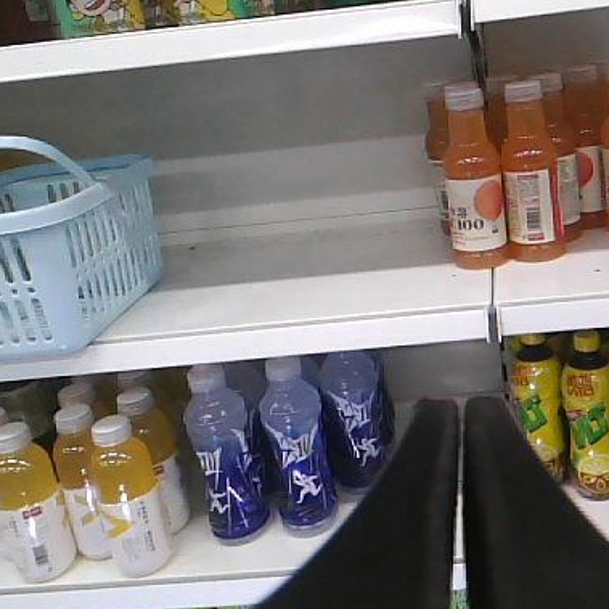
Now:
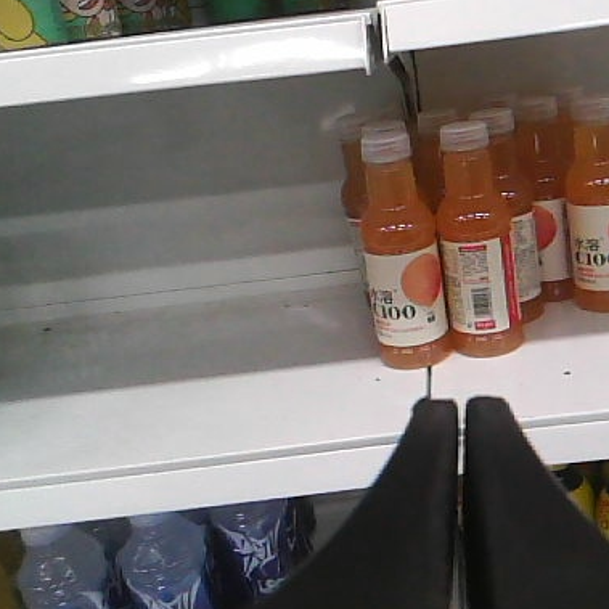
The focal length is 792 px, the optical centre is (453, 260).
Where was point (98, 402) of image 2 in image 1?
[246, 289]
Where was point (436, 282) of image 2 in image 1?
[499, 203]
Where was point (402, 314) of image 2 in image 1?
[473, 226]
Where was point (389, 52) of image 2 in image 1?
[475, 24]
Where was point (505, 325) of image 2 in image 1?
[551, 237]
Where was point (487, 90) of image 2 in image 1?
[542, 62]
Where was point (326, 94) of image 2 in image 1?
[414, 64]
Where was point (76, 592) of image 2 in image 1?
[226, 429]
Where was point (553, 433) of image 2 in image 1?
[584, 305]
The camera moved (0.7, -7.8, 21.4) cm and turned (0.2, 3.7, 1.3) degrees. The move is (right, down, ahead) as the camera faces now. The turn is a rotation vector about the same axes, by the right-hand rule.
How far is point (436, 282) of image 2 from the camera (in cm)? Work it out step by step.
Match in image 1: (499, 203)
Lens distortion: small
With the camera's turn undone = (499, 203) rotated by (-0.2, -3.7, -1.3) degrees = (447, 205)
Disparity in y = 205 - 282 = -77 px
Pixels from centre = 205 - 260 = -55 px
Depth = (focal length * move down - pixels from centre * move ahead) / disparity = (792 * (-7.8) - (-55) * 21.4) / (-77) = (-6177.6 - (-1177)) / (-77) = -5000.6 / (-77) = 64.9 cm
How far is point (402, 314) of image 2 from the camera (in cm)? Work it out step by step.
Match in image 1: (473, 226)
Lens distortion: small
With the camera's turn undone = (473, 226) rotated by (-0.2, -3.7, -1.3) degrees = (421, 229)
Disparity in y = 229 - 314 = -85 px
Pixels from centre = 229 - 260 = -31 px
Depth = (focal length * move down - pixels from centre * move ahead) / disparity = (792 * (-7.8) - (-31) * 21.4) / (-85) = (-6177.6 - (-663.4)) / (-85) = -5514.2 / (-85) = 64.9 cm
